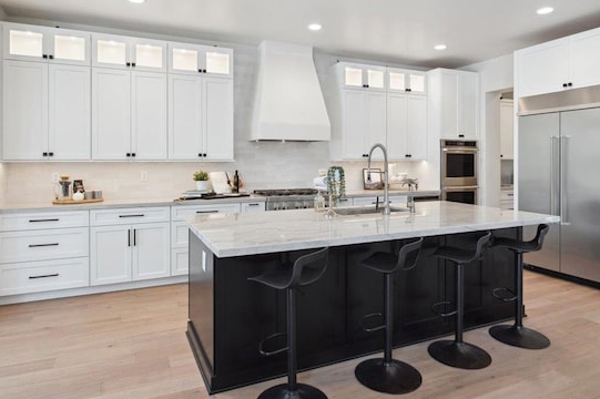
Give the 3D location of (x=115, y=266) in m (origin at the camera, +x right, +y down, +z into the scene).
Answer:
(-1.90, 0.69, 4.27)

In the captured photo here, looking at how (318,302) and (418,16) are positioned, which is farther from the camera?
(418,16)

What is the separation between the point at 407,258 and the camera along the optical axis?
2667mm

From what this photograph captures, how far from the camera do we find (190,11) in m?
4.20

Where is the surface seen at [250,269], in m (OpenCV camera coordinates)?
(-0.29, 0.41, 2.42)

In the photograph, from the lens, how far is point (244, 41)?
520cm

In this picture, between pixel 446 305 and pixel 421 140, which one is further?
pixel 421 140

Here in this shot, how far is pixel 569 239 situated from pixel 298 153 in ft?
11.1

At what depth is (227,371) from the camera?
239 centimetres

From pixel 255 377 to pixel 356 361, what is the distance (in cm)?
69

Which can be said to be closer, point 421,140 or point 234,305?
point 234,305

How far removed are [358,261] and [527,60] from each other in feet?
12.4

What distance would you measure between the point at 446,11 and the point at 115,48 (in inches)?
138

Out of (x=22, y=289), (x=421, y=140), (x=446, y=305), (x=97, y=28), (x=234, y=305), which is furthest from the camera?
(x=421, y=140)

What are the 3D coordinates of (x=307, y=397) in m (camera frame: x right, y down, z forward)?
(0.04, 1.08, 2.25)

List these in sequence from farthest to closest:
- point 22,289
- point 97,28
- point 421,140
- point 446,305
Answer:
point 421,140, point 97,28, point 22,289, point 446,305

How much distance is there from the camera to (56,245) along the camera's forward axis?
4.01 metres

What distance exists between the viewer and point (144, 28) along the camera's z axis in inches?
184

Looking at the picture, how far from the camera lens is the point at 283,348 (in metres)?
2.36

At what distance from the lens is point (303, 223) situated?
272 centimetres

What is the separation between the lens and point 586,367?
2616 mm

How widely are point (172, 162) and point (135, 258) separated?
1.30m

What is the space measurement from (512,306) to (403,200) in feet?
8.17
